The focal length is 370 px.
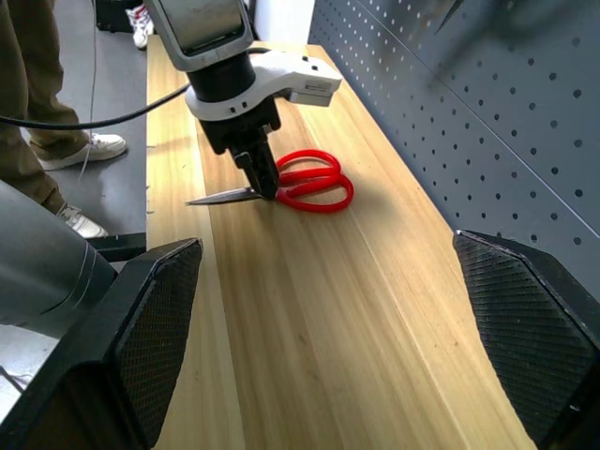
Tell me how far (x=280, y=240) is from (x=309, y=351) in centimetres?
10.6

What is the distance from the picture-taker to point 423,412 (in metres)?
0.244

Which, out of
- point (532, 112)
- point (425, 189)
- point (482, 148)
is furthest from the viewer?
point (425, 189)

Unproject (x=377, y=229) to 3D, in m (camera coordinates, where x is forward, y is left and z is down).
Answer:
(0.364, -0.081, 0.006)

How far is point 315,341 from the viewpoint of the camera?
269 mm

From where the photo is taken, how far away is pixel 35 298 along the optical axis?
0.310m

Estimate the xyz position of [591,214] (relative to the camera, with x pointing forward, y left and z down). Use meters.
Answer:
(0.255, -0.207, -0.006)

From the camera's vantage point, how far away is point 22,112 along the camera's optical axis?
81.2 cm

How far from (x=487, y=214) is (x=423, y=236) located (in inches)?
2.45

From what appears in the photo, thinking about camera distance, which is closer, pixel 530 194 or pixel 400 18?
pixel 530 194

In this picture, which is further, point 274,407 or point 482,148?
point 482,148

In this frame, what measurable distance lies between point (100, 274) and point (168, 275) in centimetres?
34.8

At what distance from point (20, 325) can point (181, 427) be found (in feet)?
0.706

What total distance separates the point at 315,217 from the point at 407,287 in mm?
107

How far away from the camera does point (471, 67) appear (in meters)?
0.345

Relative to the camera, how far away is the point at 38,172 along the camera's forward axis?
912 millimetres

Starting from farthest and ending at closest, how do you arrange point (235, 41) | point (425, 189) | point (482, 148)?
point (425, 189)
point (482, 148)
point (235, 41)

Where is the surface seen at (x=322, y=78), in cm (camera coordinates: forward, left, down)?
(28.8, -2.1, -11.3)

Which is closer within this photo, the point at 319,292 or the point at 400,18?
the point at 319,292

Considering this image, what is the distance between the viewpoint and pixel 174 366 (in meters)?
0.080

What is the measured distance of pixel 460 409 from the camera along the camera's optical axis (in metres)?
0.250

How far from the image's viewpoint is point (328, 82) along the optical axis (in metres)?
0.293
